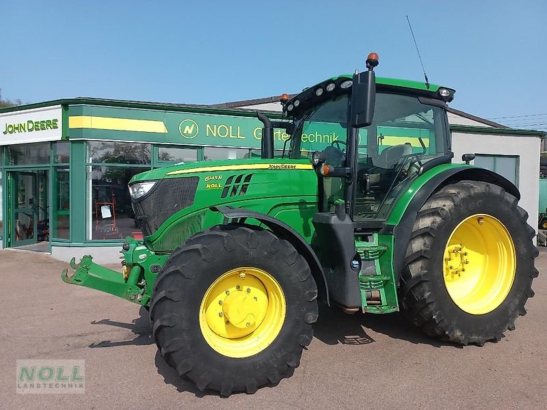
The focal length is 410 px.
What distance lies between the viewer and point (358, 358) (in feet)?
12.6

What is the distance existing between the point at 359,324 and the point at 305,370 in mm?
1400

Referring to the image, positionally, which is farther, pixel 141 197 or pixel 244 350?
pixel 141 197

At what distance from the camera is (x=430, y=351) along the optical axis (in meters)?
3.98

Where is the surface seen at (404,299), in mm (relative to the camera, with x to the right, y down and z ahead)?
(1250, 904, 3945)

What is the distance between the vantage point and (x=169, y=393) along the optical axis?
3191 mm

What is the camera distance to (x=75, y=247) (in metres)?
9.26

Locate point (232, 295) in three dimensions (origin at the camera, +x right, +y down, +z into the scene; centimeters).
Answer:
(-33, 72, 330)

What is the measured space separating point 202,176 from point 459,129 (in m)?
10.4

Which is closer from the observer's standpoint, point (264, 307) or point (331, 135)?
point (264, 307)

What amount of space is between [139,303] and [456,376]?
2.75 metres

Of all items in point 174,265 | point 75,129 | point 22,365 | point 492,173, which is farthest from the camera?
point 75,129

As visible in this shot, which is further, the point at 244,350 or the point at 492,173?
the point at 492,173

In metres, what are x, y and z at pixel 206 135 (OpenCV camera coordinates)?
(-1.62, -1.67, 9.97)

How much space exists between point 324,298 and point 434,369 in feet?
3.76

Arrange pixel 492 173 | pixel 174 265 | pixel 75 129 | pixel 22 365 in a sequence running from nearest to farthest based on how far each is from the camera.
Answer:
pixel 174 265 < pixel 22 365 < pixel 492 173 < pixel 75 129

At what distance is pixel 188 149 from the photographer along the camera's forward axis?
993cm

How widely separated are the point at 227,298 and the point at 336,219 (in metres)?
1.15

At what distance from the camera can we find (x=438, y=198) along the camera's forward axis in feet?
13.2

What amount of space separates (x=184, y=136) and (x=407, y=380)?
7766 mm

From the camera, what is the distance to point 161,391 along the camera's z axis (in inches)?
127

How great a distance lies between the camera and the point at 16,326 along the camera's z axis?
4.92m

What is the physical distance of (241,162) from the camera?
3.91 meters
